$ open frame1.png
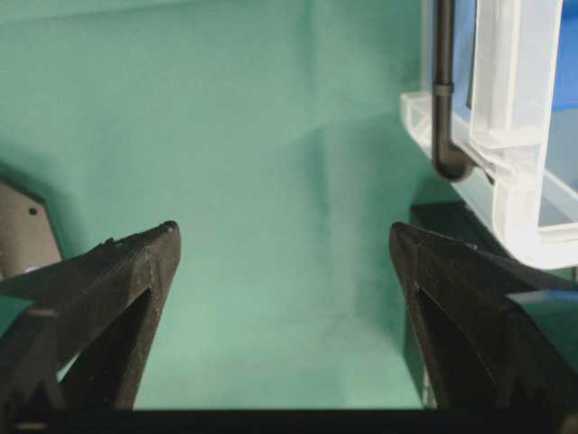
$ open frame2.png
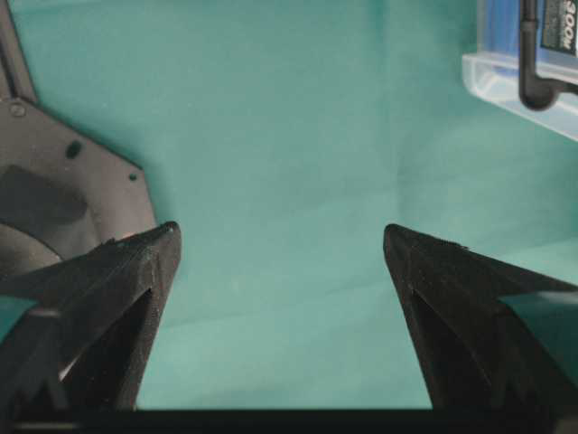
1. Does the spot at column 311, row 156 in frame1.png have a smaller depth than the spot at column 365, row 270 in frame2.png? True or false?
True
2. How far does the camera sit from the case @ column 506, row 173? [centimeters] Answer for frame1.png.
Roughly 23.0 centimeters
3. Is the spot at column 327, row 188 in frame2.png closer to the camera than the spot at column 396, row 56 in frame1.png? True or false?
False
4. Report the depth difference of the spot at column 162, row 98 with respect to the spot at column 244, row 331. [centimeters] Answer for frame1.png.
Roughly -8.8 centimeters
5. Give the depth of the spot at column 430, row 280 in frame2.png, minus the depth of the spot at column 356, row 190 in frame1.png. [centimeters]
-27.8 centimeters
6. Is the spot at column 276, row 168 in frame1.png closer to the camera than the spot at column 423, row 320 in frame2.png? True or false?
False
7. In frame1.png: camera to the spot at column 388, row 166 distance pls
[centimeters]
Roughly 40.0 centimeters
